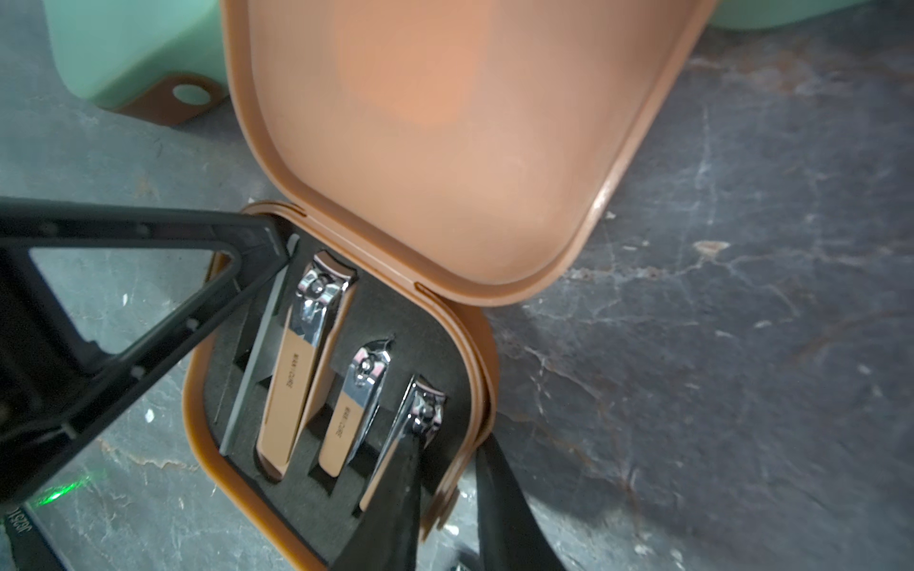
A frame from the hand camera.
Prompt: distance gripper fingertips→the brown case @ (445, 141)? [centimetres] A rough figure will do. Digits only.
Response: 8

